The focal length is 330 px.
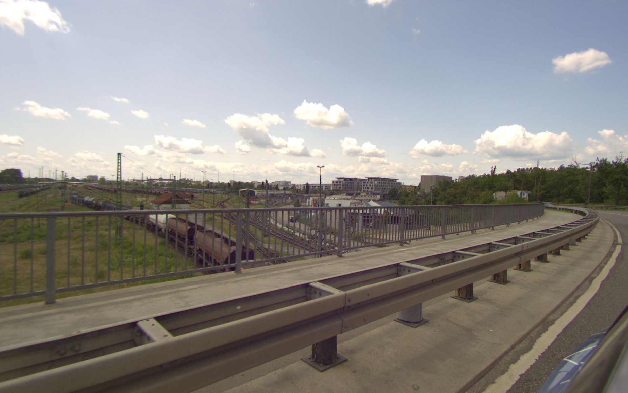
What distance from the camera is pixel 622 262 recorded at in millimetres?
8027

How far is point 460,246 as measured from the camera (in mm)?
8888

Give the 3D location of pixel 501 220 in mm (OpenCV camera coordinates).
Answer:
(7810, 976, 14103)

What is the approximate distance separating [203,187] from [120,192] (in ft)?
73.2

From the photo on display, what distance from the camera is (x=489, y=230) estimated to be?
13.0m

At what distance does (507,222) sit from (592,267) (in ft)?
27.3

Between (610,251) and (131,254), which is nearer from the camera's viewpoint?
(610,251)

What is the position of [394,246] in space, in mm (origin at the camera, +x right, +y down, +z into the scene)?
(1985, 1187, 8328)

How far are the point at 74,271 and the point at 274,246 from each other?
2846 centimetres

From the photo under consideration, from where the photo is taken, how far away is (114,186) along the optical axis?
166 ft

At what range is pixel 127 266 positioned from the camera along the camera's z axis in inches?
1528

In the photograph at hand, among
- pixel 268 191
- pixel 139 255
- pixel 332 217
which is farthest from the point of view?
pixel 268 191

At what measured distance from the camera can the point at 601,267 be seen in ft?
23.8

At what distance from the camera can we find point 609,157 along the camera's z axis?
53.7 m

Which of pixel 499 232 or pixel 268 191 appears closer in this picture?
pixel 499 232

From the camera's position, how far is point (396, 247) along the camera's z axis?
8214mm

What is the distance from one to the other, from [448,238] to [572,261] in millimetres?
3148

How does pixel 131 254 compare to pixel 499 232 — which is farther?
pixel 131 254

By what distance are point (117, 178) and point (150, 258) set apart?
16064 mm

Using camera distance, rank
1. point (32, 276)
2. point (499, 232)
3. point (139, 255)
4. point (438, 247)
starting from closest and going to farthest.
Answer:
1. point (438, 247)
2. point (499, 232)
3. point (32, 276)
4. point (139, 255)

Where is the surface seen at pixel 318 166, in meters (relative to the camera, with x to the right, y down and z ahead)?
(0.50, -3.67, 42.05)

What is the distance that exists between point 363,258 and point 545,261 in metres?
41.6

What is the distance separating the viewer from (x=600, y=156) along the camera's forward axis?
181 feet
